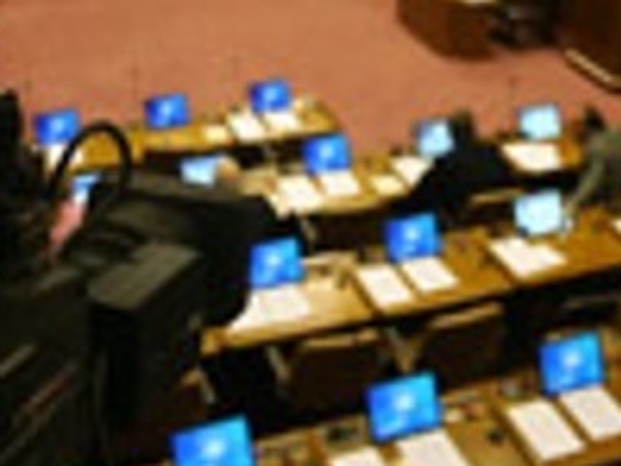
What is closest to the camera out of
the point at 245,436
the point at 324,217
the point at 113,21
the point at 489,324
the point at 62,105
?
the point at 245,436

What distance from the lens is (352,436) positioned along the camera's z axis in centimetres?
546

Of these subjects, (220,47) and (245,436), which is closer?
(245,436)

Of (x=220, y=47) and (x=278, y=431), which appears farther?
(x=220, y=47)

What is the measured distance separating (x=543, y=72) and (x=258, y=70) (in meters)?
2.99

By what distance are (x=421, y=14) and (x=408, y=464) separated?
8.20 meters

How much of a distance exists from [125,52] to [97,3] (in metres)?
1.99

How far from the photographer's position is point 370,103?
11.1 m

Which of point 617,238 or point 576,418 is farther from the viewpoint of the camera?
point 617,238

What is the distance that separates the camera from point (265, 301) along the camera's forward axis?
6550mm

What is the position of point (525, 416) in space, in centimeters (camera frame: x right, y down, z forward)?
(104, 88, 557)

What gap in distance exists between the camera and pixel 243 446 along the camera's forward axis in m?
5.20

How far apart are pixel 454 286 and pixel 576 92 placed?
17.5 ft

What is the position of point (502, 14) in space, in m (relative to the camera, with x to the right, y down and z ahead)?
(2.09, -2.38, 12.35)

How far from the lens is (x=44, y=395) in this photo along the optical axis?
133 centimetres

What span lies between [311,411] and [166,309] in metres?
4.96

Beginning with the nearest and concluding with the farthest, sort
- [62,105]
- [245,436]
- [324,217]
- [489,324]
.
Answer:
[245,436], [489,324], [324,217], [62,105]

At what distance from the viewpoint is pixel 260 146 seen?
28.8 ft

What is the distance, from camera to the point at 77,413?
143 centimetres

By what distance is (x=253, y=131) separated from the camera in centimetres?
887

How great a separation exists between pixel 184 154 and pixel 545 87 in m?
4.54

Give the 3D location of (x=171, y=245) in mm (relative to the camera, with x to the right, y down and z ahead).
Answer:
(-200, 17, 1695)

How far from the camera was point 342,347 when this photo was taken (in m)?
5.96
